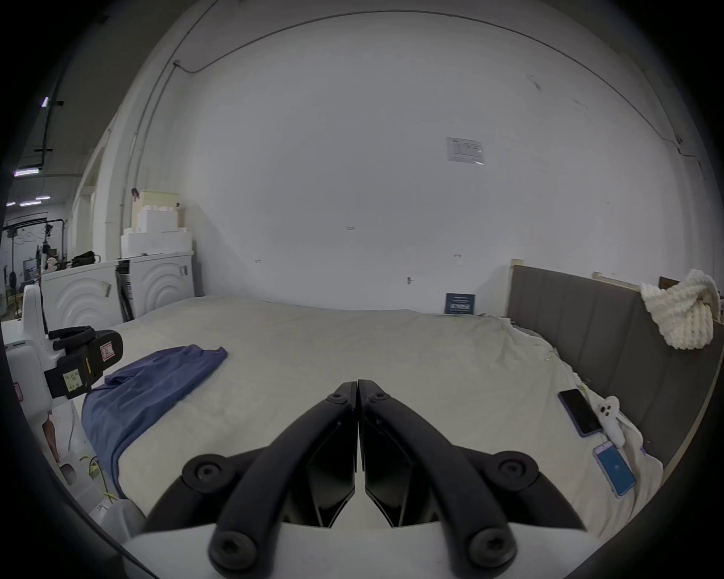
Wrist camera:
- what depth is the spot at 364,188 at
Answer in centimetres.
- The depth is 113.0 cm.
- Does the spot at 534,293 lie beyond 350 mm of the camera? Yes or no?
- Yes.
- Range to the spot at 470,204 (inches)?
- About 41.1 in.
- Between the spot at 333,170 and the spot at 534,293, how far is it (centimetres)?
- It's about 123.8 cm.
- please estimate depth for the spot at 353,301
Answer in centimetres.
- Around 125.8 cm.
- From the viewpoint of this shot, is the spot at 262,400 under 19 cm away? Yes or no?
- No.
